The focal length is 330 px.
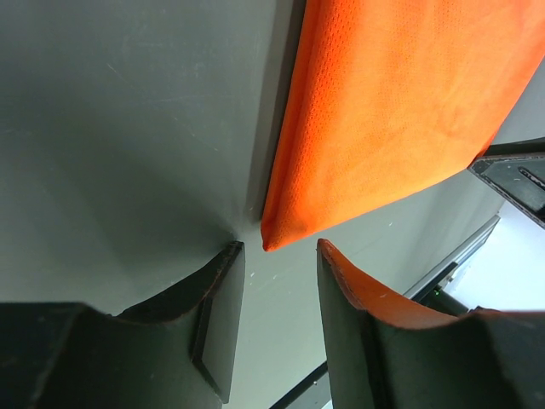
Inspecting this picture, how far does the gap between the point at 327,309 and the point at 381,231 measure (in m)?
0.171

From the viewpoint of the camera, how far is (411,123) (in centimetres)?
16.8

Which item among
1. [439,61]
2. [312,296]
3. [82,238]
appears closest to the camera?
[82,238]

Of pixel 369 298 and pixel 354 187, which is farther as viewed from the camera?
pixel 354 187

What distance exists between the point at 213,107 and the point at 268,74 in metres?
0.023

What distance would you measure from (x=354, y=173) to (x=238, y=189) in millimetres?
58

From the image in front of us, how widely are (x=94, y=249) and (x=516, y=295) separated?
915 mm

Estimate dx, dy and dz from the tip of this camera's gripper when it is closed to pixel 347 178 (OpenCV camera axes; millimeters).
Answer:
(32, -32, 7)

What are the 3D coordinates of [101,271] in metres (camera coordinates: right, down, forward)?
(-0.058, 0.022, 0.110)

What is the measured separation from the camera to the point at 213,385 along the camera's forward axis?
85 mm

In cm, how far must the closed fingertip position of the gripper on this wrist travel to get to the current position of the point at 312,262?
7.1

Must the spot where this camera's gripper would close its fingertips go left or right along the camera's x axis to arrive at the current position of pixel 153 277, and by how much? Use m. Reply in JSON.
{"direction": "left", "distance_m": 0.048}

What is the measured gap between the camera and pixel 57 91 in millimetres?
75

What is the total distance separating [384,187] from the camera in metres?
0.186

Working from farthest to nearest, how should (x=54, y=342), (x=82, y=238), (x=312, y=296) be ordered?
(x=312, y=296) → (x=82, y=238) → (x=54, y=342)

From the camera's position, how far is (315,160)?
13.3cm

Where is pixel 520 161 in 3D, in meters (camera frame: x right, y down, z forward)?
(0.194, -0.035, 0.262)

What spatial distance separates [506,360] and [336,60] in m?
0.102

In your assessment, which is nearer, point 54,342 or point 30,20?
point 54,342

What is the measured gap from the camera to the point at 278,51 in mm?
109

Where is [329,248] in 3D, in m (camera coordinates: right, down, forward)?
(0.020, 0.017, 0.129)

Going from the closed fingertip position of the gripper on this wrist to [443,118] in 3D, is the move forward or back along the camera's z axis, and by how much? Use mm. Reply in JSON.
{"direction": "forward", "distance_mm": 40}

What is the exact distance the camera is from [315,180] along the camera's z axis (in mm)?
140

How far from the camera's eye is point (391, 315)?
0.067m

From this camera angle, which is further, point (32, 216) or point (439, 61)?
point (439, 61)

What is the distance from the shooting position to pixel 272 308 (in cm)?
21.3

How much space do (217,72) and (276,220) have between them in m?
0.065
